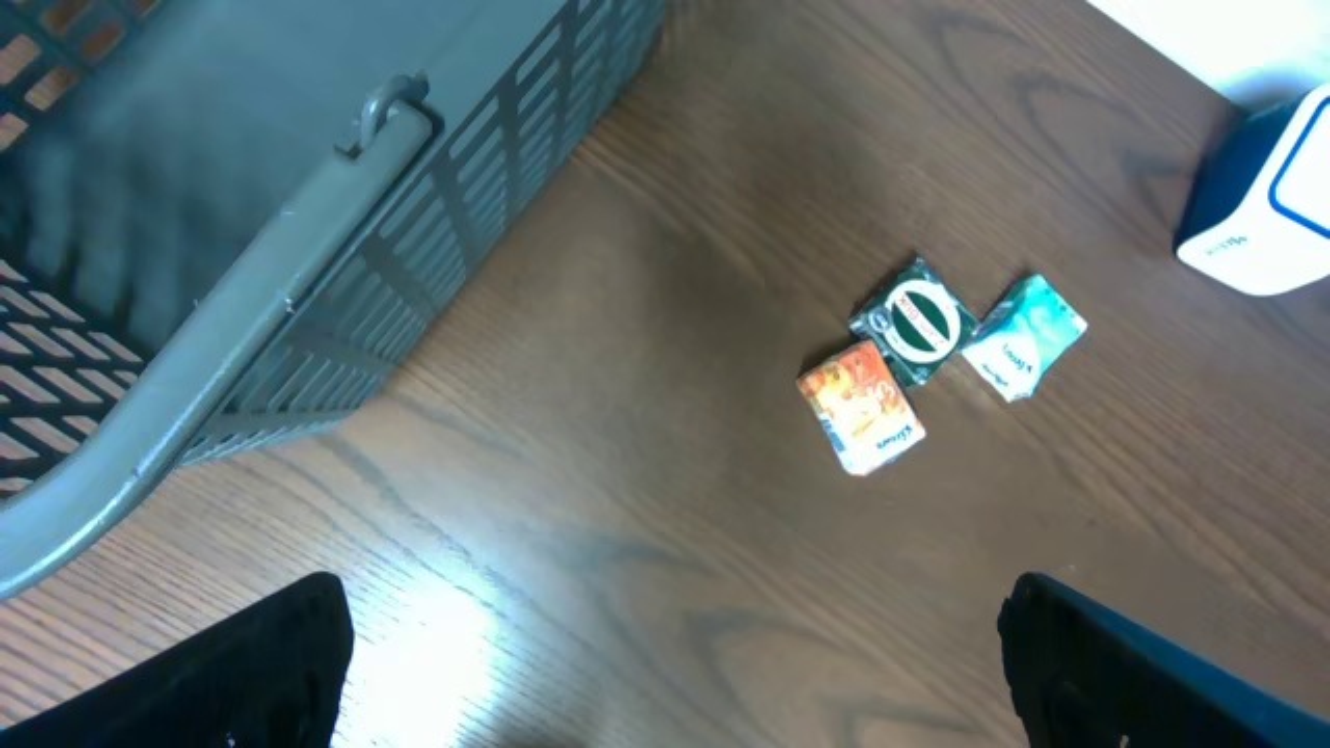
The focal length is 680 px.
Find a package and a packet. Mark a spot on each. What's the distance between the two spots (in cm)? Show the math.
Package: at (853, 391), depth ≈ 42.9 cm
Packet: at (911, 318), depth ≈ 44.9 cm
Difference across the image ≈ 6.5 cm
Depth difference = 44.9 - 42.9 = 2.0 cm
Total distance = sqrt(difference across the image^2 + depth difference^2) = sqrt(6.5^2 + 2.0^2) = 6.8 cm
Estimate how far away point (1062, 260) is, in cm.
50.0
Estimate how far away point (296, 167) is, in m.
0.421
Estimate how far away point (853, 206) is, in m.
0.478
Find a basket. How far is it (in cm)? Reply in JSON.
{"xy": [223, 298], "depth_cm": 17.1}
